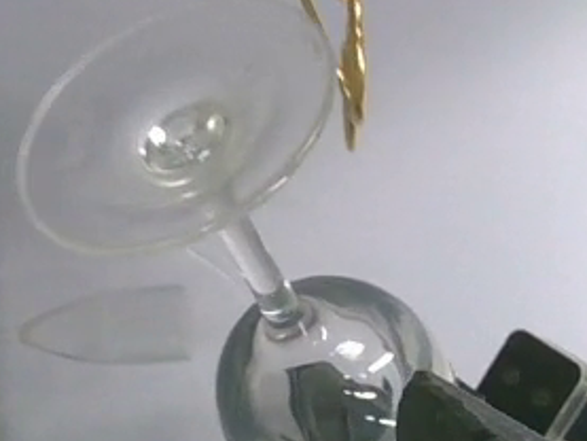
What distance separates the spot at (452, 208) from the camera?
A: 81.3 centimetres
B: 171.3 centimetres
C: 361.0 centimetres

A: 81.3 centimetres

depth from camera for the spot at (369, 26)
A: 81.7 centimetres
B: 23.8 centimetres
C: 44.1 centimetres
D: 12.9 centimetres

A: 81.7 centimetres

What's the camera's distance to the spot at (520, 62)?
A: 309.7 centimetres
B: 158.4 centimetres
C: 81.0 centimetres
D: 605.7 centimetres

C: 81.0 centimetres

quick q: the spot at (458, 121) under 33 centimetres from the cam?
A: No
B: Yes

A: No

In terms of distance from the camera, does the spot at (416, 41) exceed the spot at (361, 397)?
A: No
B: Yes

B: Yes

